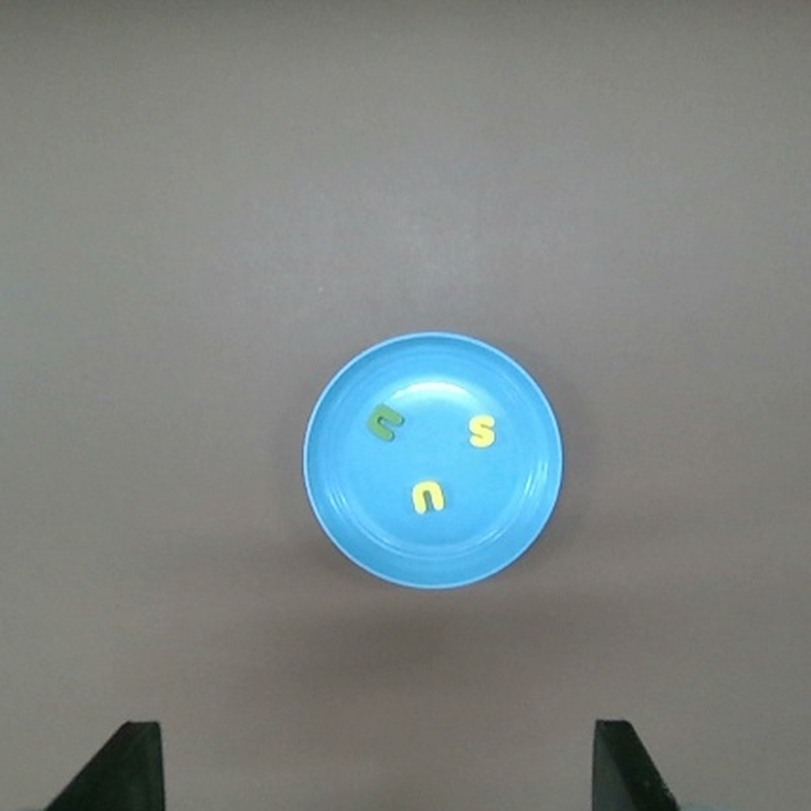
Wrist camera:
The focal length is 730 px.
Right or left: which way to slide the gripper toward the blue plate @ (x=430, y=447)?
right
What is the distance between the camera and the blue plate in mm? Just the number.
575
